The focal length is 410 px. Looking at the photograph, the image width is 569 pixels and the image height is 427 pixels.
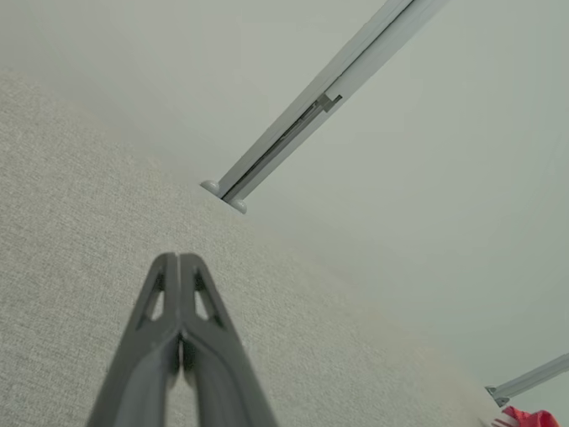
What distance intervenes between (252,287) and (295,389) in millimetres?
97

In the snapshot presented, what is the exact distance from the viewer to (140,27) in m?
0.652

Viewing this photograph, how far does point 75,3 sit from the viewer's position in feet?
2.013

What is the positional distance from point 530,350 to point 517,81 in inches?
30.83

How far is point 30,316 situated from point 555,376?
1.493 metres

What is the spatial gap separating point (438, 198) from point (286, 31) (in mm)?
463

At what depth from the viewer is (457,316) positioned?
113.8cm

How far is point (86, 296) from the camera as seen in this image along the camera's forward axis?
0.738 feet

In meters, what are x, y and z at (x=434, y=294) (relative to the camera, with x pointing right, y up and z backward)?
(0.352, -0.198, -1.084)

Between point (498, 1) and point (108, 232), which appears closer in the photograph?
point (108, 232)

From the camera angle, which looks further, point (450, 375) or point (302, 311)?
point (450, 375)

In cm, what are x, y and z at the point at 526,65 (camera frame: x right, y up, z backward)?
(39.5, 24.4, -79.2)

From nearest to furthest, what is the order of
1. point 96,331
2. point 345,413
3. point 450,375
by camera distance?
1. point 96,331
2. point 345,413
3. point 450,375

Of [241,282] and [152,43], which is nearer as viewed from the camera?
[241,282]

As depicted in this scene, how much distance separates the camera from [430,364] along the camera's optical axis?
1.956ft

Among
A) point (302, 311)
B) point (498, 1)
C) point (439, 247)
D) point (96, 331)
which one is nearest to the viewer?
point (96, 331)

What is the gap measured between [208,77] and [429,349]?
553 mm

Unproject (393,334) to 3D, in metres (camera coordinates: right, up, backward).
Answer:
(0.138, -0.157, -0.567)

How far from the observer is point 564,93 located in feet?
2.725

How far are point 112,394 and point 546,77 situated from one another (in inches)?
36.13

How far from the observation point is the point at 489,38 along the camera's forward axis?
29.81 inches

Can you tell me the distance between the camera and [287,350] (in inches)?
13.42

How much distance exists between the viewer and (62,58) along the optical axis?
65.3 centimetres
